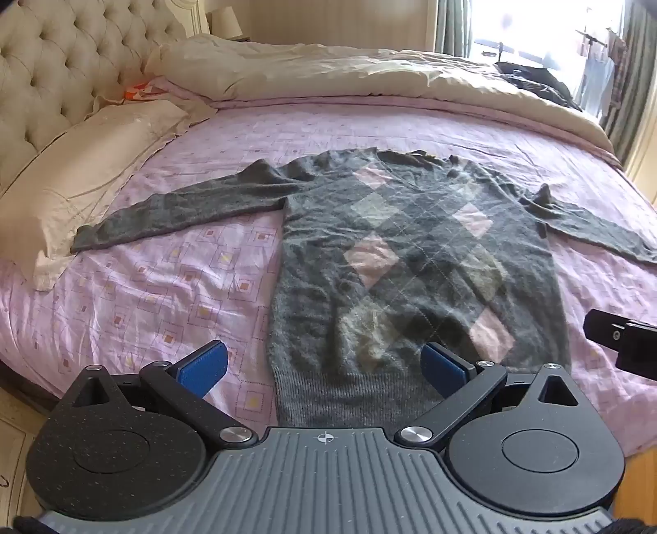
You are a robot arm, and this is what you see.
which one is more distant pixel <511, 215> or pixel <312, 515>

Pixel <511, 215>.

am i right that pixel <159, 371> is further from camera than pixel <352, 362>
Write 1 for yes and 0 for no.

0

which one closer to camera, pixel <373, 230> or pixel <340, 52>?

Pixel <373, 230>.

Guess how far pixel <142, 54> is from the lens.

Approx. 82.4 cm.

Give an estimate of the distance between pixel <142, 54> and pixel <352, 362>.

Approx. 134.5 cm.

